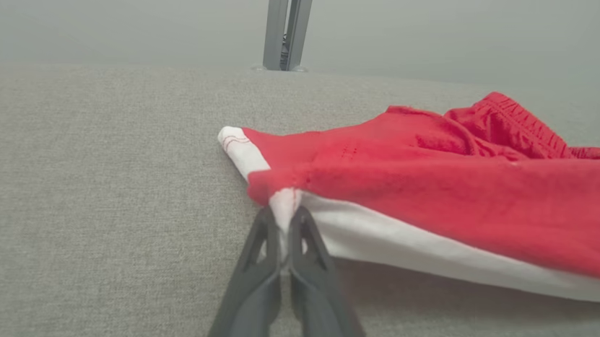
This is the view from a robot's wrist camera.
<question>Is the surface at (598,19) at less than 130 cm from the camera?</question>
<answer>yes</answer>
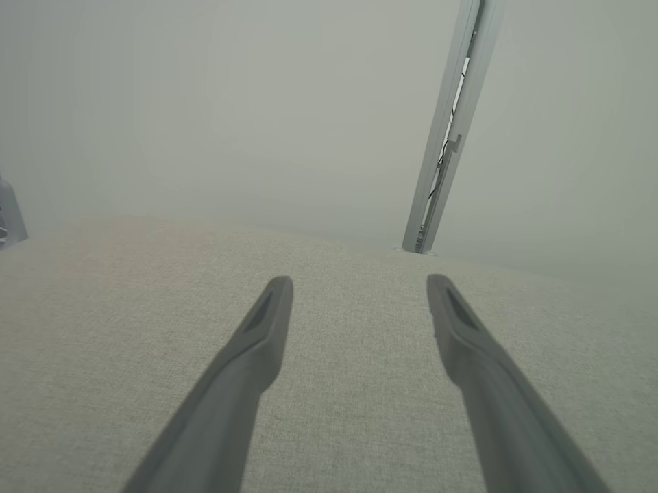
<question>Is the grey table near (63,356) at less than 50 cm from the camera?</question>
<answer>yes</answer>
